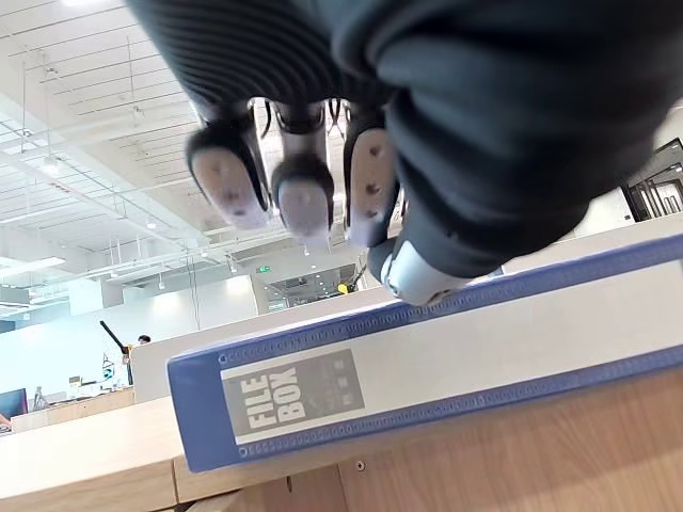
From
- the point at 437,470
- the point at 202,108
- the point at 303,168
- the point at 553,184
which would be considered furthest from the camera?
the point at 437,470

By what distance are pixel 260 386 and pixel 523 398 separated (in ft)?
0.331

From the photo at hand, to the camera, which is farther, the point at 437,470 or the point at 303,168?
the point at 437,470

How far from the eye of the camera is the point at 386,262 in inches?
4.62

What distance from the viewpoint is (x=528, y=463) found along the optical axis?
5.30 inches

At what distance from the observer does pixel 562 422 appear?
0.446ft

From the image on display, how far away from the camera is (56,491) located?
12.1cm

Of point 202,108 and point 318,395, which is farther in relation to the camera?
point 318,395

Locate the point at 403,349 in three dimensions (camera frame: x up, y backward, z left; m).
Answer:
(-0.033, -0.126, -0.020)

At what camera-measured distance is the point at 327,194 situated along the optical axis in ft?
0.398

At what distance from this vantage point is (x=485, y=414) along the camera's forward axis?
12.7cm

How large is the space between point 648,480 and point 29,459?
352 mm

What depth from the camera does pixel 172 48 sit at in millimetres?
63

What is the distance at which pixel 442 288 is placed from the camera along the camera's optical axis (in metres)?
0.096

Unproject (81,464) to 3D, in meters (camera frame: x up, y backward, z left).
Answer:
(-0.094, -0.152, 0.128)

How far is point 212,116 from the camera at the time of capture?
3.19 inches

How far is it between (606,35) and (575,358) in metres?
0.126

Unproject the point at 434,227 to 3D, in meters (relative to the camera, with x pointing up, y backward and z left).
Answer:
(0.008, -0.066, -0.017)

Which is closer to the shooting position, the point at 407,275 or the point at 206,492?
the point at 407,275

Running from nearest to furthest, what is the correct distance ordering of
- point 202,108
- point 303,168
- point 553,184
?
point 553,184 → point 202,108 → point 303,168

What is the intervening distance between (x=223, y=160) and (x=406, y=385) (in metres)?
0.100

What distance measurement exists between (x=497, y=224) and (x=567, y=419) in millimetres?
123

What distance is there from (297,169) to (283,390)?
0.082 metres
